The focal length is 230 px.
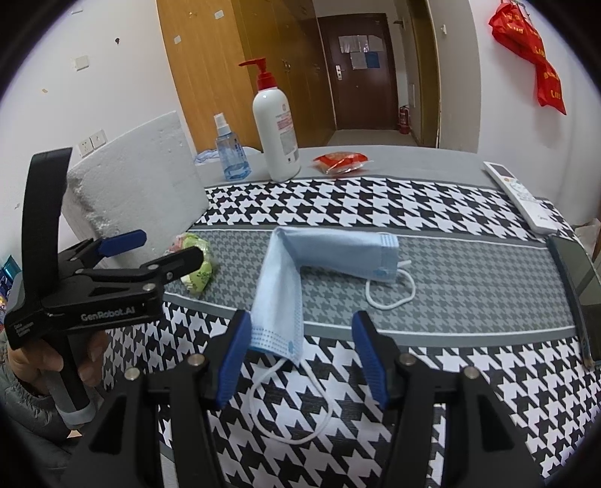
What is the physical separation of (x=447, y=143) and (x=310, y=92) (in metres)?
1.579

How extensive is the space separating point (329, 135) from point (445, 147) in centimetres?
196.7

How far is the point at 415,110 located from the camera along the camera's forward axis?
2258 millimetres

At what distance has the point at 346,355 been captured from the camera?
5.38 inches

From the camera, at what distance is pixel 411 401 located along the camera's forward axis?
5.3 cm

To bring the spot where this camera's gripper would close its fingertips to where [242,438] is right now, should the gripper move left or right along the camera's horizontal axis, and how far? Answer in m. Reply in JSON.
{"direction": "left", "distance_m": 0.037}

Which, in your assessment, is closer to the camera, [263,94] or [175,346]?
[175,346]

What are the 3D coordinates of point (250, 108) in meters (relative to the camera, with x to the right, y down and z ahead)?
(-0.308, -0.906, 1.184)

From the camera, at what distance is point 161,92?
1.025 metres

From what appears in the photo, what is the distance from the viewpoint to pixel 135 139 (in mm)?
179

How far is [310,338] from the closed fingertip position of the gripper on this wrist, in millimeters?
30

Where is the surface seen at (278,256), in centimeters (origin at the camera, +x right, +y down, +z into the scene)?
(-1.5, 0.1, 15.7)

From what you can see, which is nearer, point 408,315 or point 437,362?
point 437,362

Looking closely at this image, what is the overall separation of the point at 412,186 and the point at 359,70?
11.798 feet

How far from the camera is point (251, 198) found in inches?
12.73

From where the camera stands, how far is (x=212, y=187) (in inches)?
15.61

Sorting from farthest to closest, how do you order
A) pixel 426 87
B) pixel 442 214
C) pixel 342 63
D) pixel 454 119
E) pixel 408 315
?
pixel 342 63 → pixel 426 87 → pixel 454 119 → pixel 442 214 → pixel 408 315

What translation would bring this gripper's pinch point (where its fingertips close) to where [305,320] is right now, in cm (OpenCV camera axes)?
(0.2, 1.0, 3.3)

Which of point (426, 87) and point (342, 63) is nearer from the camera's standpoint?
point (426, 87)

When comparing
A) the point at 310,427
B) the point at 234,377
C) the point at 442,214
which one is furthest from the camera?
the point at 442,214

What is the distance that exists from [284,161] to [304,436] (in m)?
0.330

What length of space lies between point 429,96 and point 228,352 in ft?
9.216

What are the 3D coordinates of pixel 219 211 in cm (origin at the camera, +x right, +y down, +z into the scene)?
(-11.8, -6.4, 31.5)

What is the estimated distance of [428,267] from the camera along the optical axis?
174 mm

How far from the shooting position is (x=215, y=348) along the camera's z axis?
3.33 inches

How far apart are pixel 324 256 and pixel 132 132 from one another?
0.241 metres

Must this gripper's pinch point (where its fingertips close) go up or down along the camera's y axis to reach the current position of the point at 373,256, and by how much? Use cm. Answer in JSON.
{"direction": "up", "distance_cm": 3.6}
